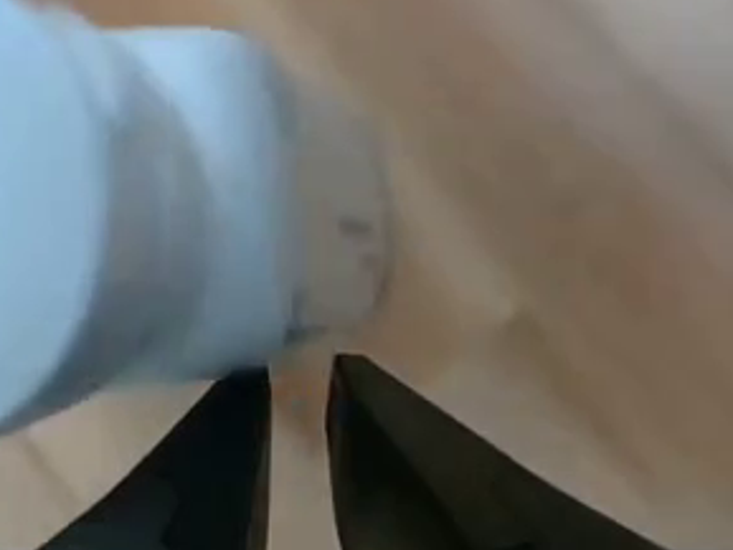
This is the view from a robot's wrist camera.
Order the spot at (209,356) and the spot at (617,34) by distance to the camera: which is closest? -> the spot at (209,356)
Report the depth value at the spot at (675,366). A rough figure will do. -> about 13 cm
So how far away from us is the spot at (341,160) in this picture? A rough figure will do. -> about 12 cm
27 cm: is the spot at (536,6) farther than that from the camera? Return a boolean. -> false
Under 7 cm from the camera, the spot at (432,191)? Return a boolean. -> false
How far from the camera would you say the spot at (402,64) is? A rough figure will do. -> about 14 cm
